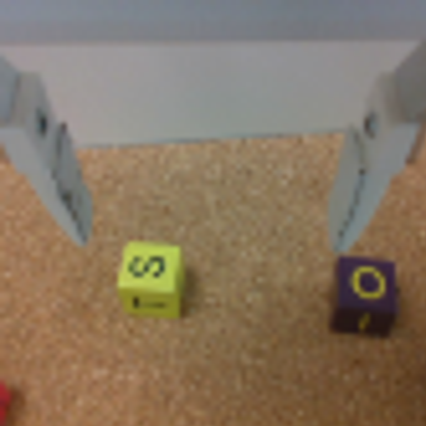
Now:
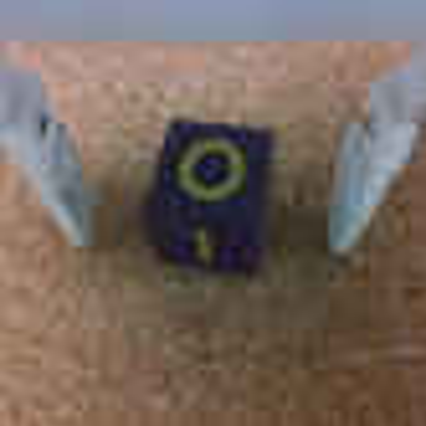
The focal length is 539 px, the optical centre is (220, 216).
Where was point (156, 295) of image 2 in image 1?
[333, 349]
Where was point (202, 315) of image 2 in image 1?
[361, 360]
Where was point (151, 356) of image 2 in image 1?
[339, 382]
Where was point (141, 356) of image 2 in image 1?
[334, 383]
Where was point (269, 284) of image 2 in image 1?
[393, 342]
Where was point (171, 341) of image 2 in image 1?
[348, 374]
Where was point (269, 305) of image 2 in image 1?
[396, 353]
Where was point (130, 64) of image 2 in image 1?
[283, 212]
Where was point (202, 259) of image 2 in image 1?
[359, 329]
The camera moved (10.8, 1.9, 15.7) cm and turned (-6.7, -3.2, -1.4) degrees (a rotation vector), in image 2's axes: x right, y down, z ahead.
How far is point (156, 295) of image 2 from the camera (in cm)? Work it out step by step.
Same point in image 1: (333, 349)
Lens distortion: small
With the camera's turn undone = (333, 349) rotated by (6.7, 3.2, 1.4) degrees = (359, 288)
Disparity in x = 359 - 156 = 203 px
Pixels from centre = 359 - 220 = 139 px
Depth = (focal length * move right - pixels from centre * move ahead) / disparity = (539 * 10.8 - 139 * 15.7) / 203 = (5821.2 - 2182.3) / 203 = 3638.9 / 203 = 17.9 cm
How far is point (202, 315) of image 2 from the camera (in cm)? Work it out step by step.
Same point in image 1: (361, 360)
Lens distortion: small
With the camera's turn undone = (361, 360) rotated by (6.7, 3.2, 1.4) degrees = (387, 300)
Disparity in x = 387 - 202 = 185 px
Pixels from centre = 387 - 220 = 167 px
Depth = (focal length * move right - pixels from centre * move ahead) / disparity = (539 * 10.8 - 167 * 15.7) / 185 = (5821.2 - 2621.9) / 185 = 3199.3 / 185 = 17.3 cm
